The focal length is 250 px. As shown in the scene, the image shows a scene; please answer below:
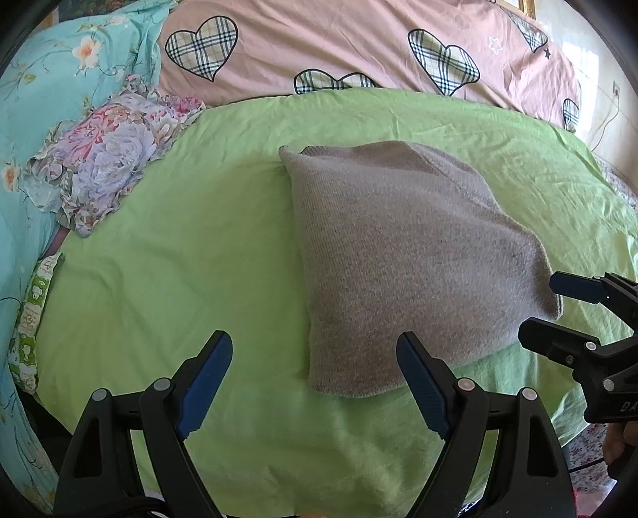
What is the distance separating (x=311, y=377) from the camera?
0.495ft

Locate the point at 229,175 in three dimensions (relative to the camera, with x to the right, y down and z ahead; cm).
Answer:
(-12.7, -14.3, 34.1)

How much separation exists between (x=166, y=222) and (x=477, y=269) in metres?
0.359

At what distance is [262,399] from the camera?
15.9cm

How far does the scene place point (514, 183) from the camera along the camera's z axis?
0.979 ft

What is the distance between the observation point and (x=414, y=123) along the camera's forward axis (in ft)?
1.331

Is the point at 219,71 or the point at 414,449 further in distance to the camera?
the point at 219,71

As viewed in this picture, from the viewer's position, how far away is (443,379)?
0.077 meters

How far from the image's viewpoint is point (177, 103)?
0.471m

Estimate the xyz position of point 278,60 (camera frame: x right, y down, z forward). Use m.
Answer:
(-0.081, -0.478, 0.413)

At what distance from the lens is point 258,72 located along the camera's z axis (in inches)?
17.26

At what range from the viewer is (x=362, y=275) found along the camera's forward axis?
0.518ft

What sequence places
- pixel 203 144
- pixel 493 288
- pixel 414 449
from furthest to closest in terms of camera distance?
pixel 203 144 > pixel 493 288 > pixel 414 449

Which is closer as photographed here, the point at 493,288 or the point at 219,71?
the point at 493,288

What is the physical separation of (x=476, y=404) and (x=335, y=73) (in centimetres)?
63.5

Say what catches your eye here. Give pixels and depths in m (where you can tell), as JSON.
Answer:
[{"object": "grey knitted garment", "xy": [411, 259], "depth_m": 0.163}, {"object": "turquoise flowered quilt", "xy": [48, 80]}, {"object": "green sheet", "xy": [191, 255], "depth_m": 0.248}, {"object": "floral ruffled pillow", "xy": [108, 159]}]

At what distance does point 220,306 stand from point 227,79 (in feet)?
1.845

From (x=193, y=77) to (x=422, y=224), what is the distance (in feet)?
2.136
